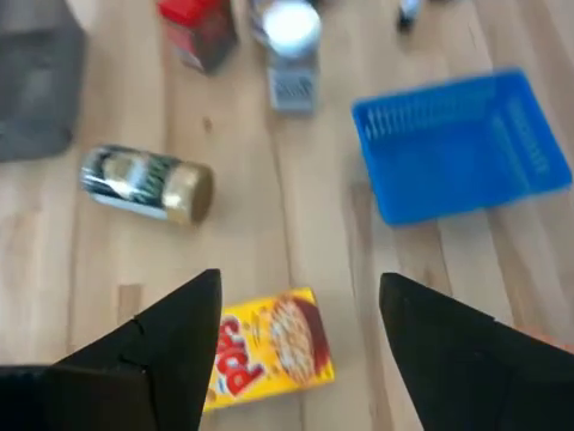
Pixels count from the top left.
The point at <459, 390> is at a depth of seven centimetres.
The point at <323, 363> is at a depth of twenty-nine centimetres.
Comparing how far the point at <572, 127> and the point at <276, 43> are from the camera, the nearer is the point at <276, 43>.
In the comparison between the point at <215, 60> and the point at <349, 301>, the closer to the camera is the point at <349, 301>.
